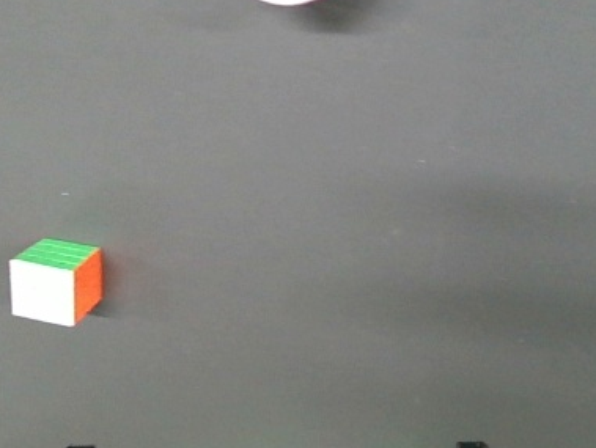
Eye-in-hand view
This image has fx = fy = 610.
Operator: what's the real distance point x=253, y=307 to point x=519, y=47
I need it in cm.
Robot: I'd say 33.8 cm.
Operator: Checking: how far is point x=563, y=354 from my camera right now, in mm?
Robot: It's roughly 571 mm from the lens.
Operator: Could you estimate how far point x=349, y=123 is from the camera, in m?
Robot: Looks like 0.535 m.
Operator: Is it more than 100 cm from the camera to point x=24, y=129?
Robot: no
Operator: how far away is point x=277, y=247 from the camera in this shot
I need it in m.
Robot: Depth: 0.583 m.
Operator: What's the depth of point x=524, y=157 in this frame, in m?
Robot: It's roughly 0.519 m from the lens.
